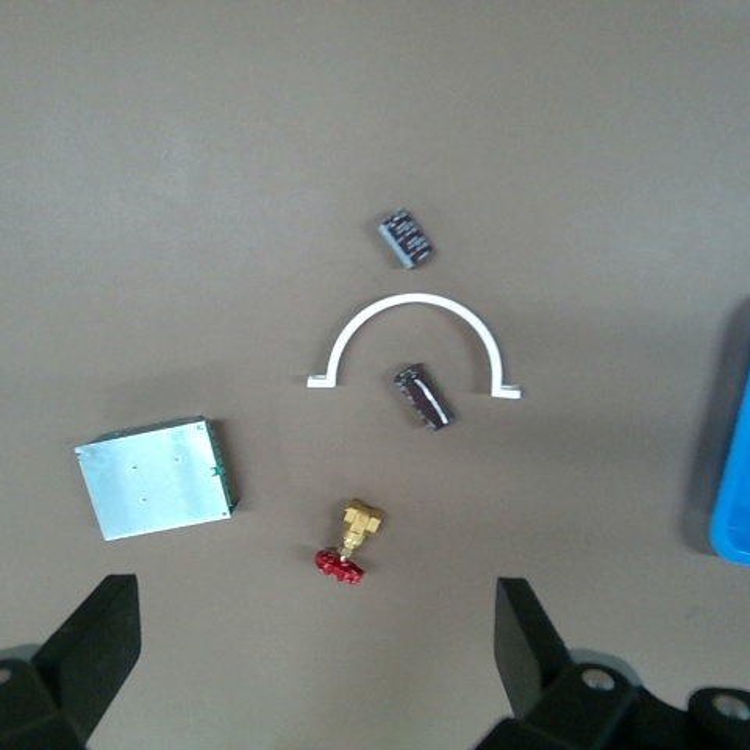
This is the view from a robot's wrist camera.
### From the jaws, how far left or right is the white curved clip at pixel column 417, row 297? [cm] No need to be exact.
The lateral move that lines the hand up with the white curved clip at pixel column 417, row 297 is 7 cm to the right.

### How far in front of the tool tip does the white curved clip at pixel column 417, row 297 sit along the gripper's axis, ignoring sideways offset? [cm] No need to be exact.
The forward distance from the fingertips along the approach axis to the white curved clip at pixel column 417, row 297 is 40 cm.

